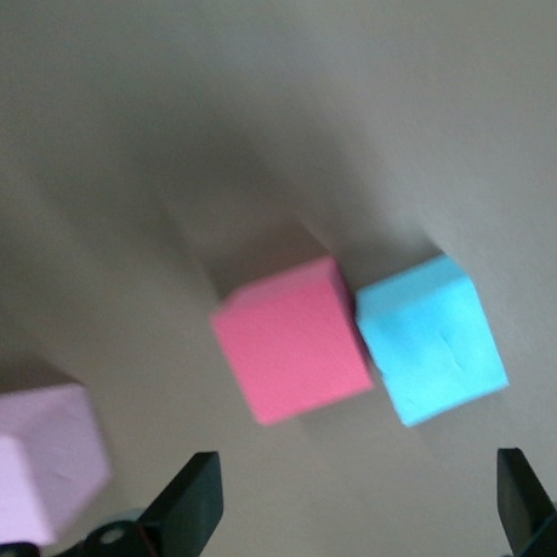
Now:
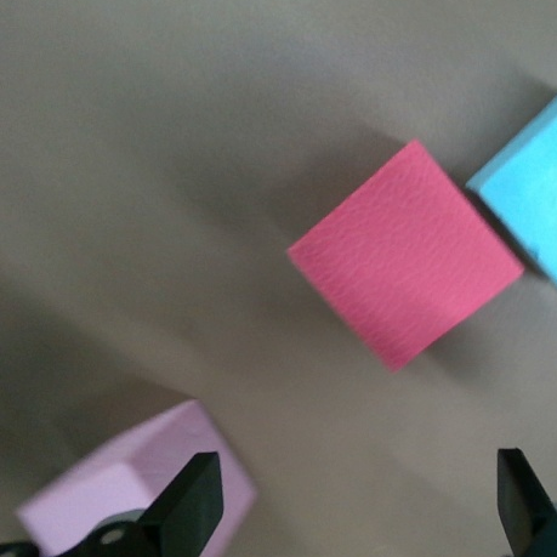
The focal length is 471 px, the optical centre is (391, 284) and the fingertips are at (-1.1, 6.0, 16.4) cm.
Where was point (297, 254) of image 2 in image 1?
[218, 323]
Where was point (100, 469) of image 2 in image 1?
out of view
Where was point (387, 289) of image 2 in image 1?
[276, 371]
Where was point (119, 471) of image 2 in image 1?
[8, 444]
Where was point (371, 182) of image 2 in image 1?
[288, 293]
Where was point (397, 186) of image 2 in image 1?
[305, 303]
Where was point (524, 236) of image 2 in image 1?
[380, 364]
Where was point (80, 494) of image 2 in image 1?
out of view
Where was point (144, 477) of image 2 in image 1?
[30, 453]
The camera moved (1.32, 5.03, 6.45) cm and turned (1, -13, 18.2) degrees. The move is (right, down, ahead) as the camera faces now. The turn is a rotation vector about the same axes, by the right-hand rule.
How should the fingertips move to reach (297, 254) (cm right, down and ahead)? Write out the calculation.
In image 1: (218, 323)
Lens distortion: small
With the camera's turn undone = (218, 323) rotated by (-1, 13, -18.2) degrees = (351, 362)
Shift in y = 362 - 254 = 108 px
Pixels from centre = 362 - 284 = 78 px
Depth = (focal length * move down - pixels from centre * move ahead) / shift = (471 * 5.03 - 78 * 6.45) / 108 = (2369.13 - 503.1) / 108 = 1866.03 / 108 = 17.3 cm
Right of the camera = (x - centre x) * depth / focal length = (297 - 391) * 17.3 / 471 = -3.5 cm
Down from the camera = (y - centre y) * depth / focal length = (254 - 284) * 17.3 / 471 = -1.1 cm
Offset = (right, down, depth) - fingertips = (-3.5, -1.1, 17.3) - (-1.1, 6.0, 16.4) = (-2.4, -7.1, 0.9) cm
If I closed now, would that point be between the fingertips? no
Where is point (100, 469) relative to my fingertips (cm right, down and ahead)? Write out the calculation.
In image 1: out of view, so can't triangulate
Depth: about 19.5 cm
Right of the camera: about -12.2 cm
Down from the camera: about 7.7 cm
Offset = (right, down, depth) - fingertips = (-12.2, 7.7, 19.5) - (-1.1, 6.0, 16.4) = (-11.1, 1.7, 3.1) cm
If I closed now, would that point be between the fingertips? no
